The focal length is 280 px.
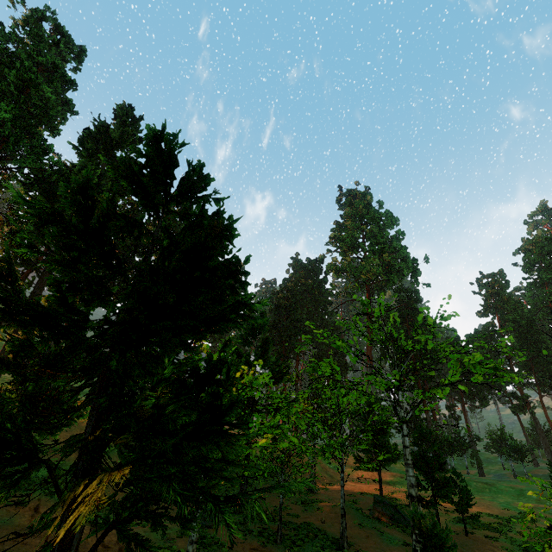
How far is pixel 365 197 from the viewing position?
62.3 m

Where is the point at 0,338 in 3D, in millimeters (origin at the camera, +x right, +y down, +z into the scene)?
(-10959, 2487, 10977)

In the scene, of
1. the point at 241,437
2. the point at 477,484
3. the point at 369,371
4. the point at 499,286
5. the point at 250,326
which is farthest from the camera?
the point at 499,286

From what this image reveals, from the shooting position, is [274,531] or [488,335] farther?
[488,335]

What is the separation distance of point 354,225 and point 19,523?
183ft

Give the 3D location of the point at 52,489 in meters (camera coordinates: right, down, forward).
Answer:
(-10.80, 10.30, 13.31)

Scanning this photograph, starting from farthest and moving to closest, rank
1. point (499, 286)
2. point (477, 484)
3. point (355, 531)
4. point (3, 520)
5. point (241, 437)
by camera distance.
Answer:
point (499, 286) → point (477, 484) → point (355, 531) → point (3, 520) → point (241, 437)

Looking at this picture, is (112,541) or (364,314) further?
(364,314)

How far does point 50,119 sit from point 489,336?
74375 millimetres

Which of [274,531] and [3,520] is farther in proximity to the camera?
[274,531]

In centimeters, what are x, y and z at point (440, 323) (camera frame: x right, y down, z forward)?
(901, 258, 1513)

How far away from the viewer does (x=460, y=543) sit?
666 inches

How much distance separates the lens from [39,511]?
1191 centimetres

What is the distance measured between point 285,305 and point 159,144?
43.3 meters

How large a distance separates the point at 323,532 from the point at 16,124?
36.6m

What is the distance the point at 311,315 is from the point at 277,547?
4328cm

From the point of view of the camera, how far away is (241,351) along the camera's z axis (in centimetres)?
2153

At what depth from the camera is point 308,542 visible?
1427 centimetres

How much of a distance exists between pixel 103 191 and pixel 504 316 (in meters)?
69.3

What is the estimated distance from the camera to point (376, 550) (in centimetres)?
1393

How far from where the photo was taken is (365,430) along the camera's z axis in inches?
1070

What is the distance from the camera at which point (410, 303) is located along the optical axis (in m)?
52.3

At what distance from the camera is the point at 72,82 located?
27.9 metres
